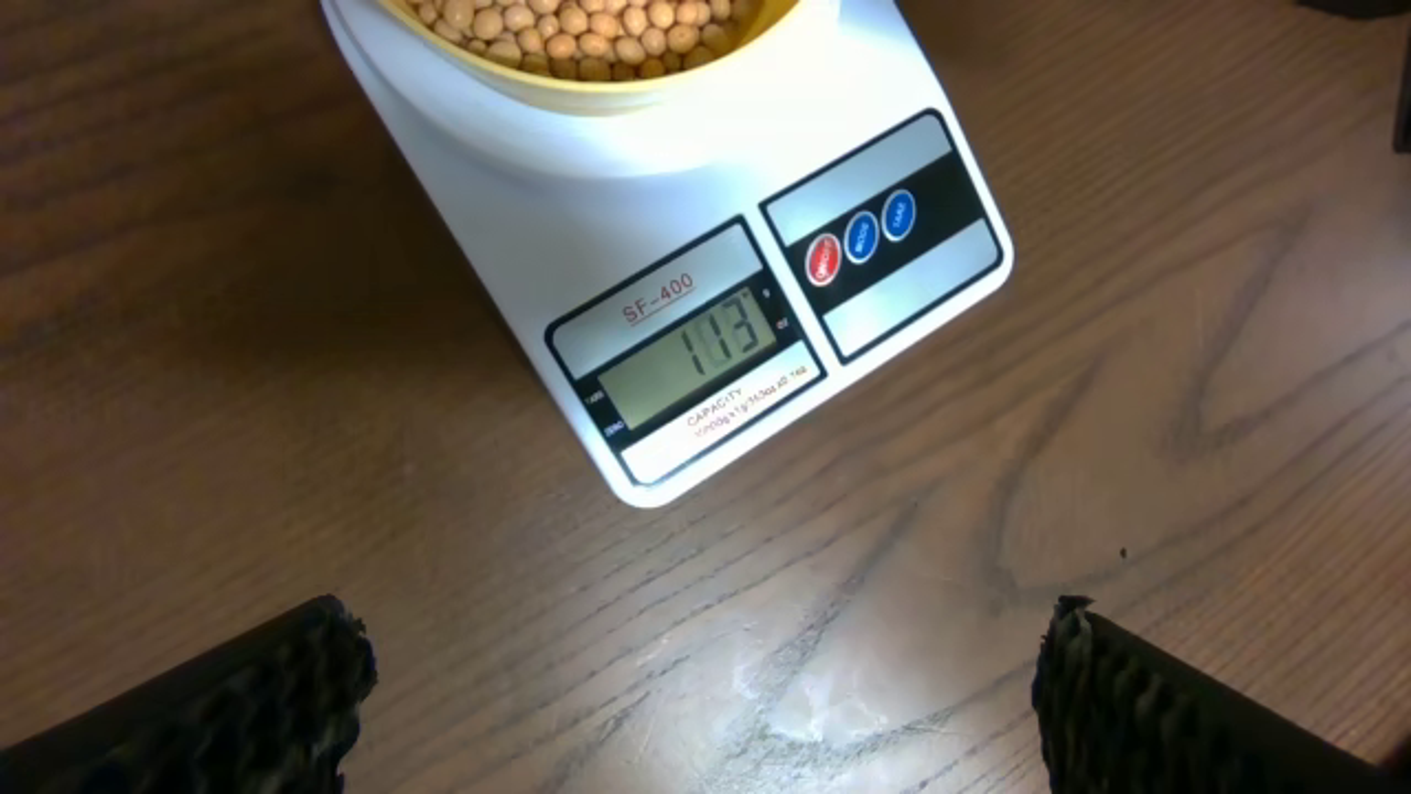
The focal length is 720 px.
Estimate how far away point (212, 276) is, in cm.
20.3
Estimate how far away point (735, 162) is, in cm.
20.9
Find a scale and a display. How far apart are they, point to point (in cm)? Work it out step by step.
Scale: pixel (728, 243), depth ≈ 21.0 cm
Display: pixel (722, 338), depth ≈ 21.2 cm
Gap in the image plane ≈ 2.8 cm
Depth gap = 21.2 - 21.0 = 0.2 cm
Total distance = √(gap in the image plane² + depth gap²) = √(2.8² + 0.2²) = 2.8 cm
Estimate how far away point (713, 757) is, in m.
0.23
